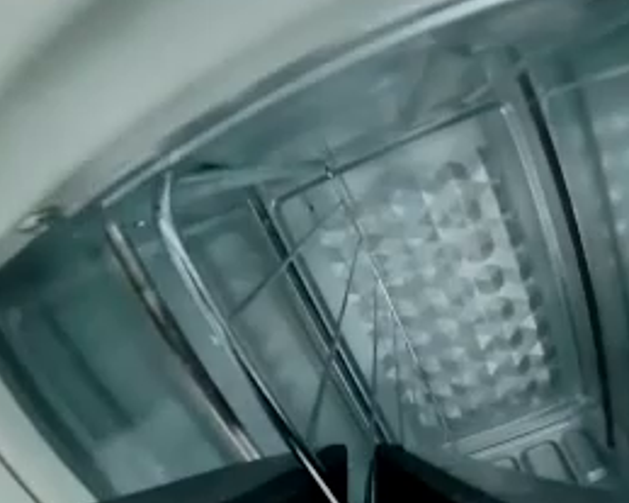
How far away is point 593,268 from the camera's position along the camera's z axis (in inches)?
7.88

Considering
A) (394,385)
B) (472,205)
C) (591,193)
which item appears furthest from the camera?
(394,385)

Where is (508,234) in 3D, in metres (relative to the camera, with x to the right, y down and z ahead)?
(0.148, -0.014, 0.256)

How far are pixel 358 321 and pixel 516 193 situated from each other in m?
0.161

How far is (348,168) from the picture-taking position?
0.266m

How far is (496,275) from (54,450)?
28.5cm

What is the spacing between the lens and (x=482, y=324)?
0.280 metres

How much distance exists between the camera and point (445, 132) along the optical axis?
9.69 inches

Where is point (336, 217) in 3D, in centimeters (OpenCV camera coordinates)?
(1.7, -2.6, 27.9)

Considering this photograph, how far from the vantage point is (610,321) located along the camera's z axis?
20.5 cm

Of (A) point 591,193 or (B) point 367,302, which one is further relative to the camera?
(B) point 367,302

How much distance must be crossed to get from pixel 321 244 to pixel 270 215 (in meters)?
0.045

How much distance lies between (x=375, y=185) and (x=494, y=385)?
0.206m

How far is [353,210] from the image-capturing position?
27.6cm

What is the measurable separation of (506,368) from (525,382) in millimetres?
26

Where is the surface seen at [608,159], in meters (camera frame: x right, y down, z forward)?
(0.178, -0.059, 0.181)

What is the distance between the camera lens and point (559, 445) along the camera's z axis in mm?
257

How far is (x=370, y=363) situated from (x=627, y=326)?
0.675 feet

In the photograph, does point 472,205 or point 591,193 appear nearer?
point 591,193

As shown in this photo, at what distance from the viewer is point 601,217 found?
0.191 m

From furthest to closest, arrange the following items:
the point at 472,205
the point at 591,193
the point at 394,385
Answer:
the point at 394,385
the point at 472,205
the point at 591,193

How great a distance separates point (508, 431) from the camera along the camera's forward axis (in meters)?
0.294
